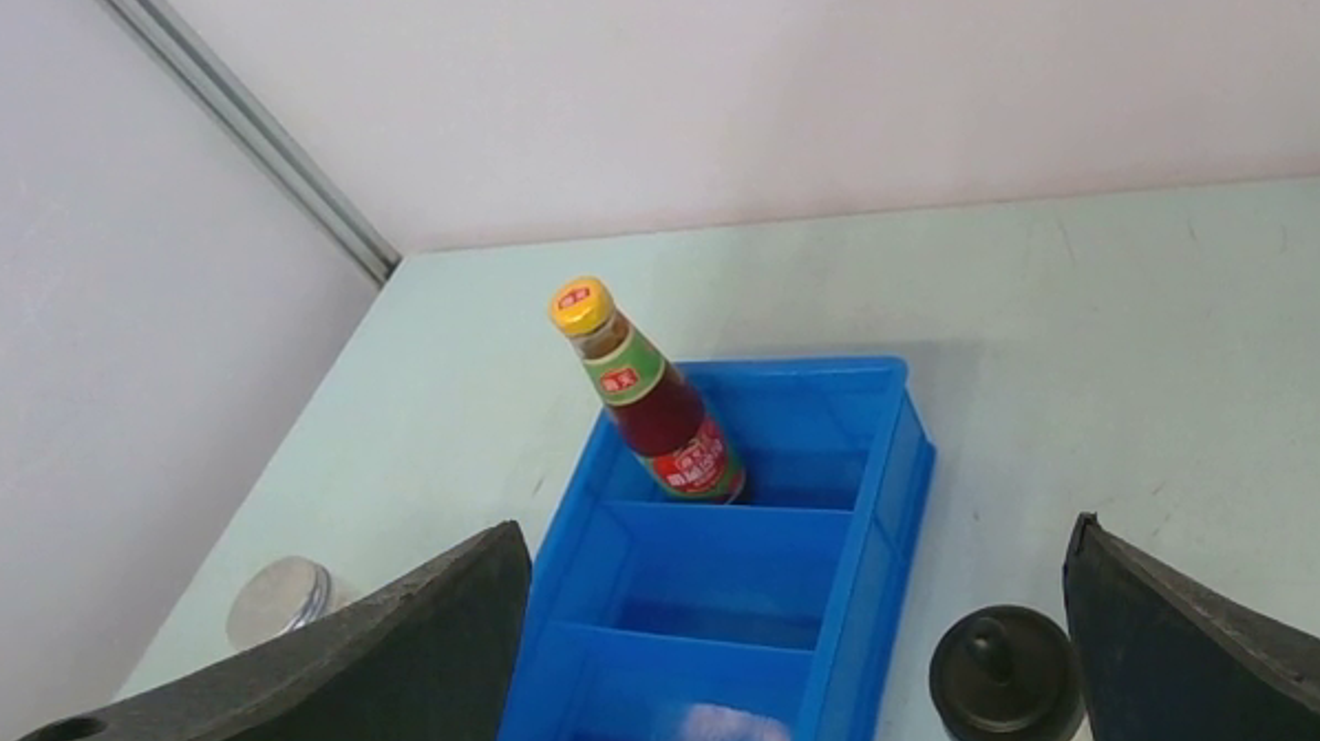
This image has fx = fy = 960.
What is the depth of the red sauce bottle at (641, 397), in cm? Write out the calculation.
True size: about 4.5 cm
Opposite edges: (612, 417), (678, 373)
Size in the image = sqrt((678 - 612)^2 + (417 - 373)^2) = 79 px
Distance from the camera = focal length * true size / size in the image = 960 * 4.5 / 79 = 54.7 cm
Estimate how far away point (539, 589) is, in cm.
53.8
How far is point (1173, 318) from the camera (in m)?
0.595
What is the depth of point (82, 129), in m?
0.767
